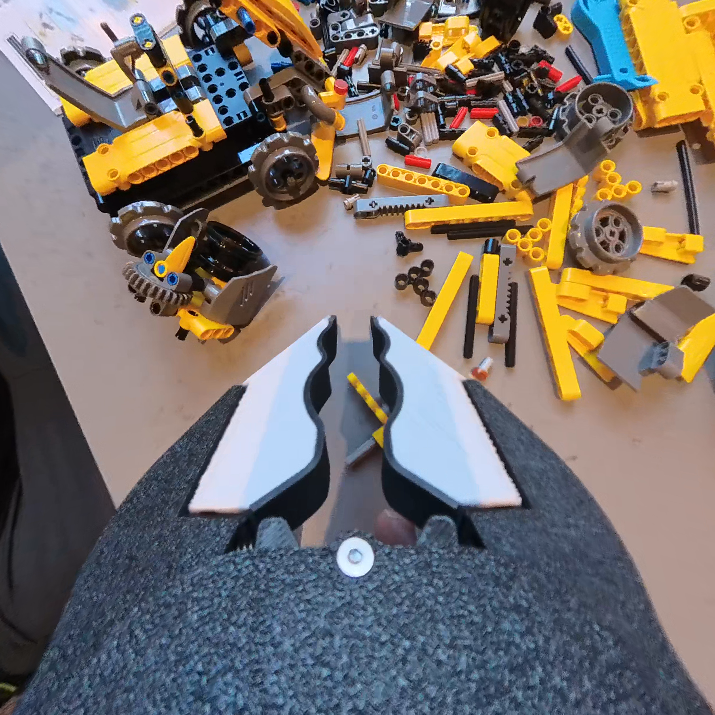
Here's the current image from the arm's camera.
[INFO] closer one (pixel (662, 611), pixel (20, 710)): pixel (20, 710)
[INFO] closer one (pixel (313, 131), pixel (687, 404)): pixel (687, 404)
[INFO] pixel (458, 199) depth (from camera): 0.182 m
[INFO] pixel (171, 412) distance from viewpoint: 0.181 m
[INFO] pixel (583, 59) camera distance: 0.196 m
